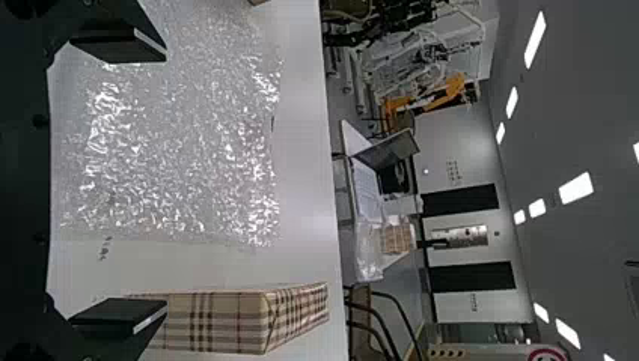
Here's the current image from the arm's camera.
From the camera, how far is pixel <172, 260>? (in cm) It's 26.0 cm away.
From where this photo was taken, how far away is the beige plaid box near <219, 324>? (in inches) Maybe 7.0 in.
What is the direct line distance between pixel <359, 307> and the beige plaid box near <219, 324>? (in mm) About 1699 mm apart.
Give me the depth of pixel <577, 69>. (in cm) I'd estimate 399.8 cm.
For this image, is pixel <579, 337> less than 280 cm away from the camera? no
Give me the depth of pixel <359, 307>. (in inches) Somewhere near 68.7 in.
